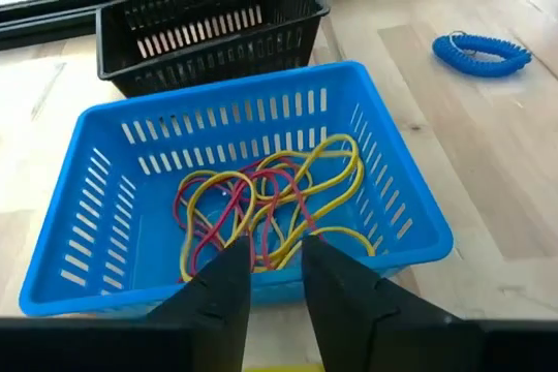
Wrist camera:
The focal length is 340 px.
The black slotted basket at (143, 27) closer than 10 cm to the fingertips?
Nope
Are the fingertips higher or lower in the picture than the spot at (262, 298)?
Higher
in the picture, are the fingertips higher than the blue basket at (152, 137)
Nope
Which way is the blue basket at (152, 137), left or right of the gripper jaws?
Left
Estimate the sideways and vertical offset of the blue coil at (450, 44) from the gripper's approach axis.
14.0 cm to the right / 7.2 cm up
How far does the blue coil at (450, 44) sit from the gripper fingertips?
~23.5 cm
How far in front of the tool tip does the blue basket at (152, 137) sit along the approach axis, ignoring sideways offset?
~9.8 cm
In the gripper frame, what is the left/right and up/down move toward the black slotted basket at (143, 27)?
10.1 cm to the left / 8.9 cm up
